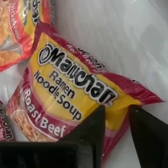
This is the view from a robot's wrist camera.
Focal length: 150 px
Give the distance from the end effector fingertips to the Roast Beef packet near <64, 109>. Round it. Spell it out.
Four centimetres.
